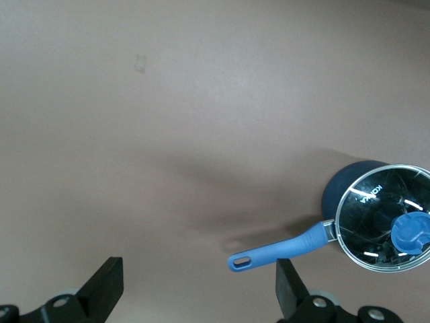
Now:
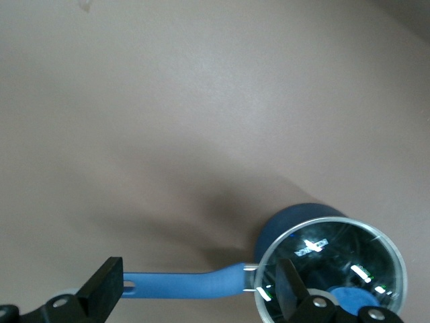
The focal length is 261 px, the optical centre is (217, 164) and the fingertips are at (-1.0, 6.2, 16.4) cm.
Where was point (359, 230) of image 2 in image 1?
[403, 171]
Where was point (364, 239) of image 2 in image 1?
[409, 177]
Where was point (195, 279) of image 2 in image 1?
[291, 242]
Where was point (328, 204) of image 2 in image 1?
[371, 158]
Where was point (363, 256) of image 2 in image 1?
[411, 190]
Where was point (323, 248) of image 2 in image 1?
[379, 192]
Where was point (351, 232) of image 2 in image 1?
[396, 175]
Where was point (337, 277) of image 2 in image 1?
[396, 210]
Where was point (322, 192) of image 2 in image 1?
[363, 151]
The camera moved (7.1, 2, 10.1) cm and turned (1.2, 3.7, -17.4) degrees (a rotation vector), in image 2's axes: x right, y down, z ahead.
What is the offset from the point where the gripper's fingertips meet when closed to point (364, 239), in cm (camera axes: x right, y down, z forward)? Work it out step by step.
Match in image 1: (409, 177)
Lens distortion: small
Corrected for the turn = (409, 177) rotated by (-1.2, -3.7, 17.4) degrees = (372, 234)
Disparity in x = 372 - 364 = 8 px, too small to triangulate
Estimated depth ≈ 28.9 cm
Right of the camera ≈ 16.5 cm
Down from the camera ≈ 8.4 cm
From the fingertips = (right, down, depth) - fingertips = (16.5, 8.4, 28.9) - (-1.0, 6.2, 16.4) = (17.5, 2.2, 12.5) cm
Is that point where the fingertips would close? no
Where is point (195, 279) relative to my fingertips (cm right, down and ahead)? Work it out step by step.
Match in image 1: (291, 242)
Lens distortion: small
Corrected for the turn = (291, 242) rotated by (-1.2, -3.7, 17.4) degrees = (247, 263)
Disparity in x = 247 - 195 = 52 px
Pixels from centre = 247 - 217 = 30 px
Depth = (focal length × move right - pixels from centre × move ahead) / disparity = (261 × 7.1 - 30 × 10.1) / 52 = (1853.1 - 303) / 52 = 1550.1 / 52 = 29.8 cm
Right of the camera = (x - centre x) × depth / focal length = (195 - 217) × 29.8 / 261 = -2.5 cm
Down from the camera = (y - centre y) × depth / focal length = (279 - 164) × 29.8 / 261 = 13.1 cm
From the fingertips = (right, down, depth) - fingertips = (-2.5, 13.1, 29.8) - (-1.0, 6.2, 16.4) = (-1.5, 6.9, 13.4) cm
Is that point where the fingertips would close? no
